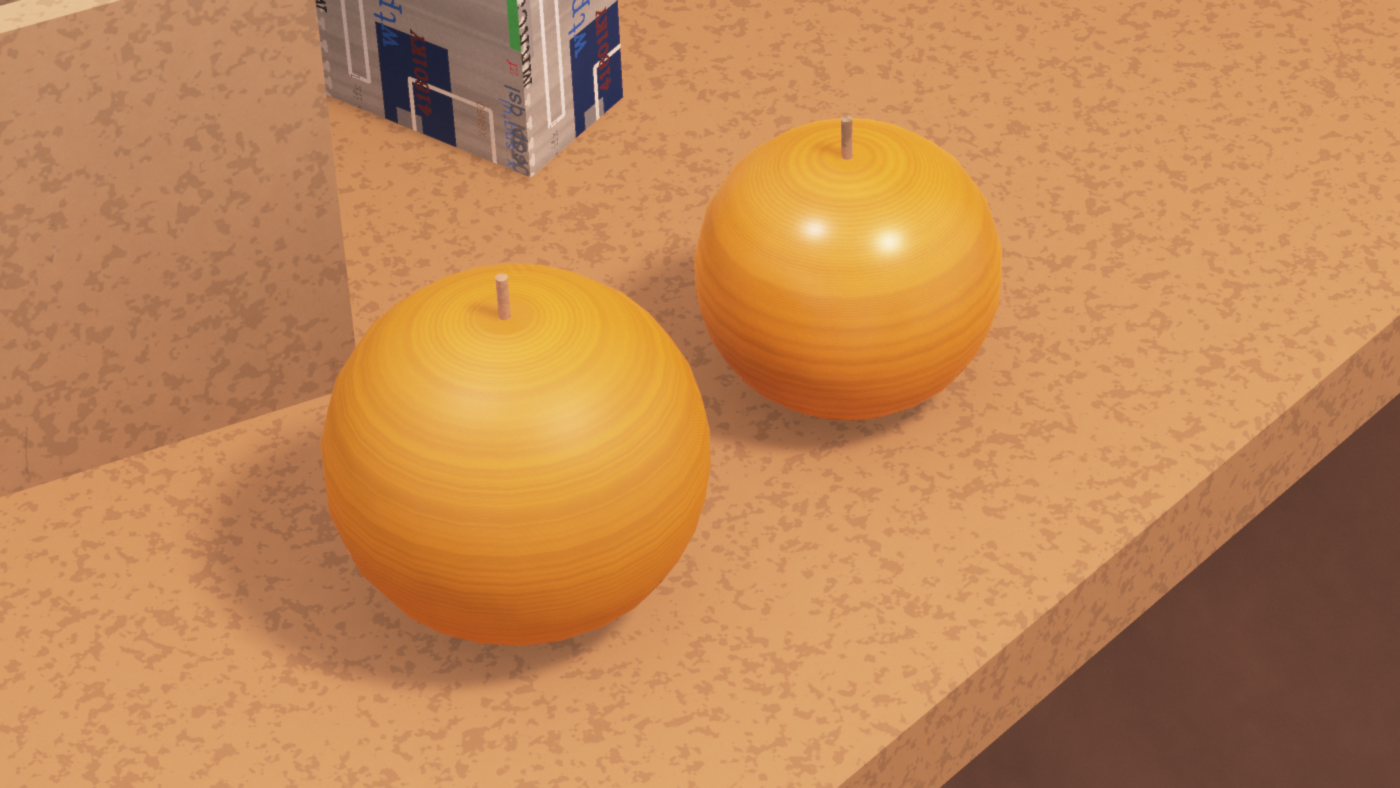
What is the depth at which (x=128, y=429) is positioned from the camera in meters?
0.89

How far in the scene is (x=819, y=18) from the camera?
1.01m

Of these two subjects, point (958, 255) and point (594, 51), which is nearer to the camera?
point (958, 255)

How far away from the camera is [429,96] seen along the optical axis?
0.97 meters

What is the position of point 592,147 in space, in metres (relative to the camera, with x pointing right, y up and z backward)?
(-0.026, 0.060, -0.973)

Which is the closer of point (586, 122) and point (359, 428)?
point (359, 428)

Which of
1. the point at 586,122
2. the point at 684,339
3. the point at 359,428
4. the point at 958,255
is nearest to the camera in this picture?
the point at 359,428

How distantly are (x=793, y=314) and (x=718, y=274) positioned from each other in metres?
0.02

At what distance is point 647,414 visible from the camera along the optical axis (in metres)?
0.80

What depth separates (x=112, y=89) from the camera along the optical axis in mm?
829

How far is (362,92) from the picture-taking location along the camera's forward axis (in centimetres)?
98.2

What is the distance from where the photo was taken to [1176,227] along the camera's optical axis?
941 millimetres

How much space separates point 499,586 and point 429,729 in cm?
4.1

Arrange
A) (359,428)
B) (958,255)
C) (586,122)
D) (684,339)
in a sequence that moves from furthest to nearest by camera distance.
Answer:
(586,122), (684,339), (958,255), (359,428)

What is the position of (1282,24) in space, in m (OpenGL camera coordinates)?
(0.147, 0.093, -1.002)

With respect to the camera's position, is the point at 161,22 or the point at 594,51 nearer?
the point at 161,22

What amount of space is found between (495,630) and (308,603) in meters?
0.06

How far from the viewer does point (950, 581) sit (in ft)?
2.79

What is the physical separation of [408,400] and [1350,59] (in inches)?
12.01

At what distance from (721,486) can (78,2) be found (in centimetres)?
17.7

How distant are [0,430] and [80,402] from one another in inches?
0.73

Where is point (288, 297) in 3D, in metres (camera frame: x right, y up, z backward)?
(-0.092, 0.021, -0.883)

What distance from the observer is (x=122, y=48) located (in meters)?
0.82
